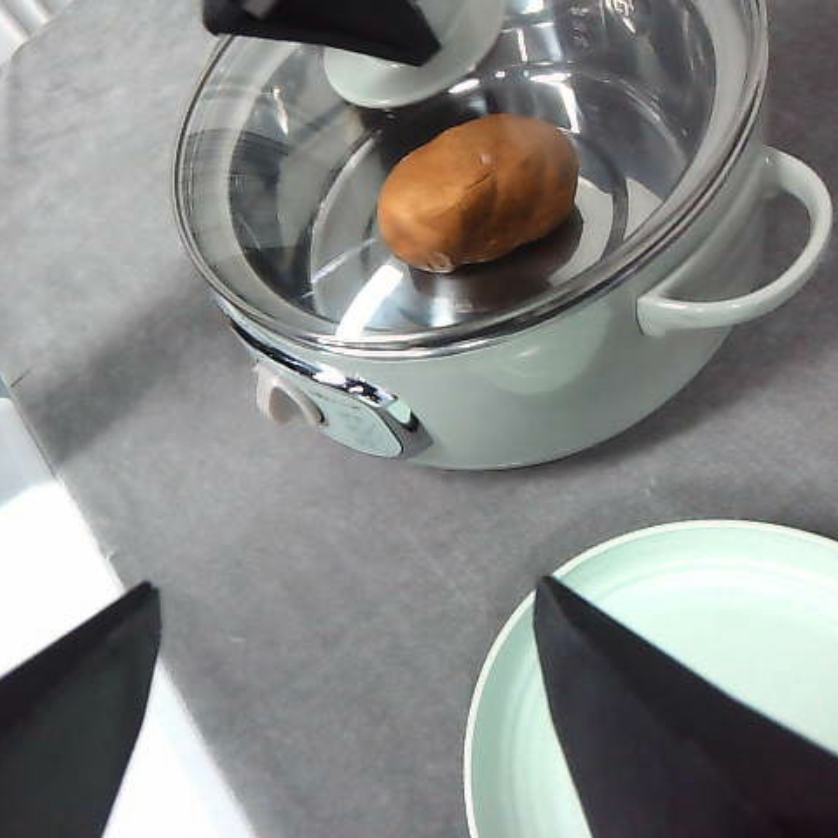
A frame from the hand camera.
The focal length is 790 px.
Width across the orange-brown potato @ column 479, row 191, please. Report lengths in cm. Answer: About 6.3cm
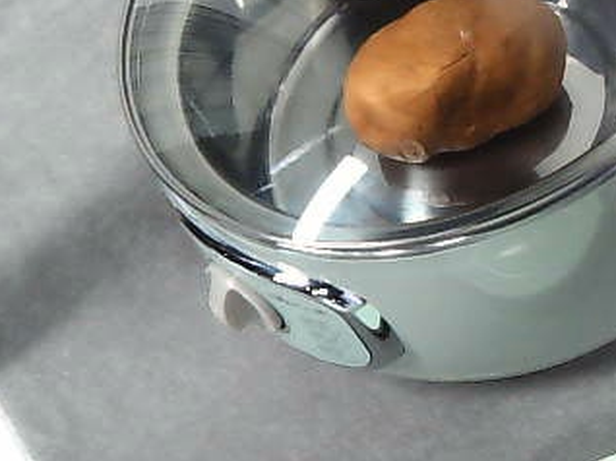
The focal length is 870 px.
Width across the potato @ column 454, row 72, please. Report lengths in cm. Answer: About 6.3cm
